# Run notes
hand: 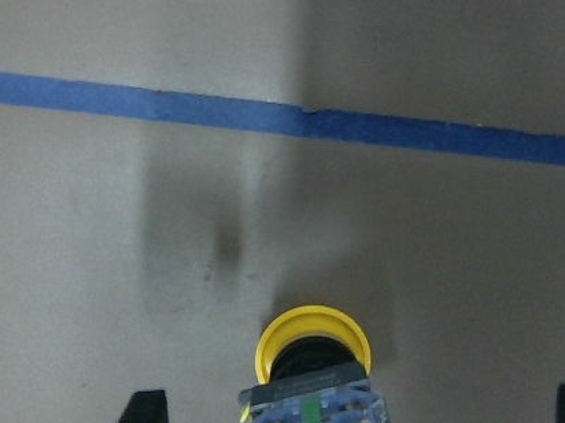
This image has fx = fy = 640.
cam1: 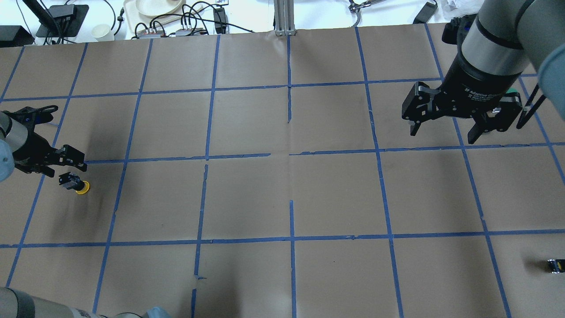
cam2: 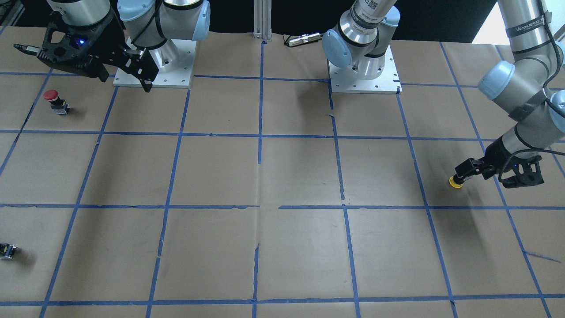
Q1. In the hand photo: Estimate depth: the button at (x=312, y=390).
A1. about 17 cm

